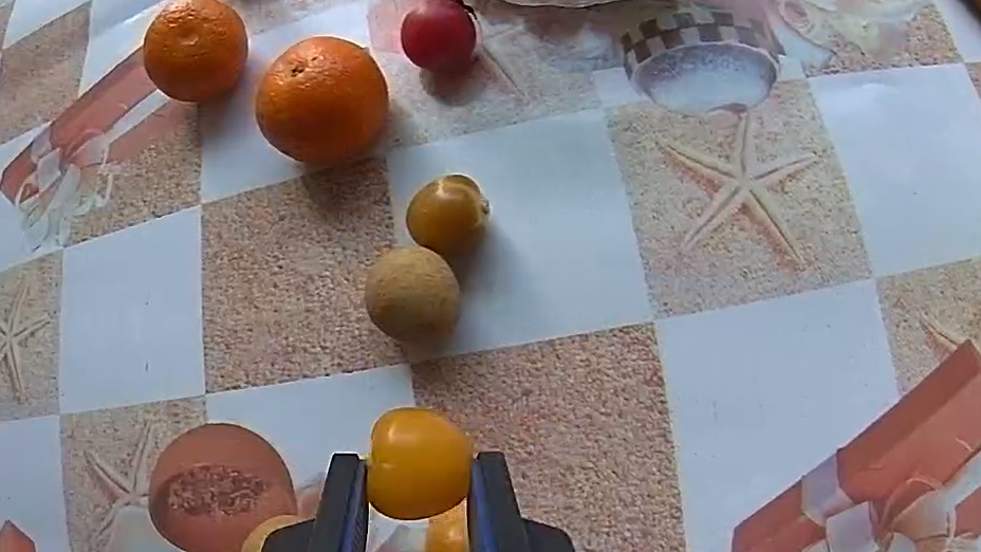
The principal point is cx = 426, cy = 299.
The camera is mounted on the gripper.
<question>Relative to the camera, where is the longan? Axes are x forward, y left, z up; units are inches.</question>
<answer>(6.1, 0.0, 0.2)</answer>
